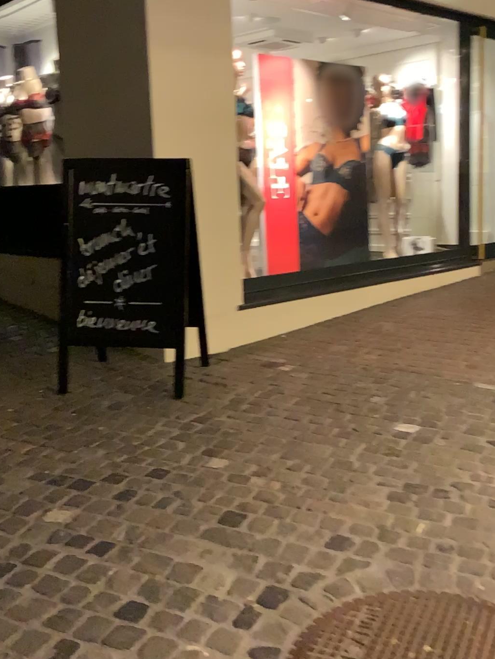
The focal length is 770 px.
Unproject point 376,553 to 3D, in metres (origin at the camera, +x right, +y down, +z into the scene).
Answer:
(0.41, 0.72, 2.50)

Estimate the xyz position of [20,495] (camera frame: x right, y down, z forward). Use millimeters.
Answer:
(-846, 618, 2966)

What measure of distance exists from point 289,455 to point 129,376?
1.40 meters

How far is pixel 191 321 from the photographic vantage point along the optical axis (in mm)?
4668

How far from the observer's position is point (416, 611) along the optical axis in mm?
2195

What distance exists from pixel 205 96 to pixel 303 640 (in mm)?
3439

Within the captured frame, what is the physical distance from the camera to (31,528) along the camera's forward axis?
273 cm

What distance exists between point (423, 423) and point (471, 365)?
988mm

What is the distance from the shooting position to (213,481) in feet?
9.96

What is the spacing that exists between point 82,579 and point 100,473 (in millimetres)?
736

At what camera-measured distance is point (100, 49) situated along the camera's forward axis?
468 cm

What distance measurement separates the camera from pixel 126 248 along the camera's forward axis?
13.2ft

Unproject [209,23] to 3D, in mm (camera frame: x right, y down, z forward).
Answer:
(-236, -1878, 4623)

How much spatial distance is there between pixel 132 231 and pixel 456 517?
7.18 ft

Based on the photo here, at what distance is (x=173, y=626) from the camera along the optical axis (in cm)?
219

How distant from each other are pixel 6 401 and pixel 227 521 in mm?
1724

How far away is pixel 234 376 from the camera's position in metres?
4.37

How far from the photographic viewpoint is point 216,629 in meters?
2.17
